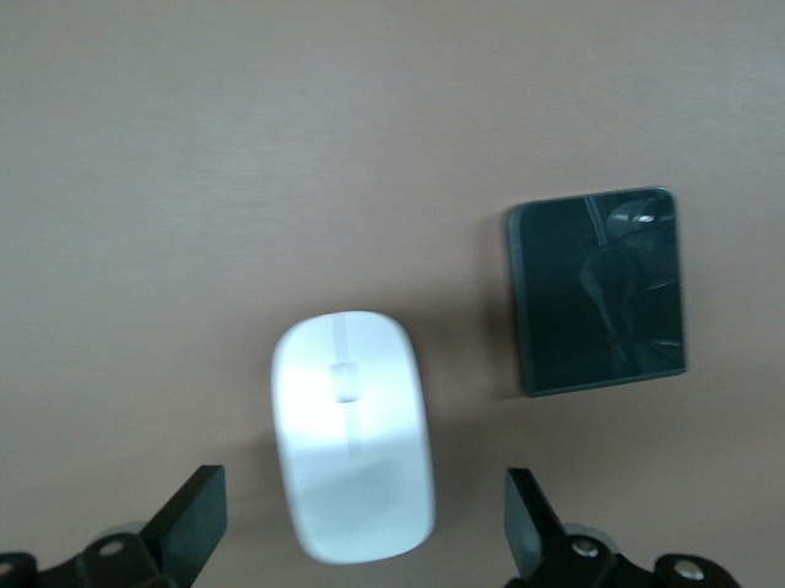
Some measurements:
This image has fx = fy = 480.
Operator: Moving from the black phone to the mouse, does the horizontal pixel coordinate increase?
Robot: No.
Operator: If you cropped inward from the left edge of this photo, which would be cut off first, the mouse or the black phone?
Robot: The mouse.
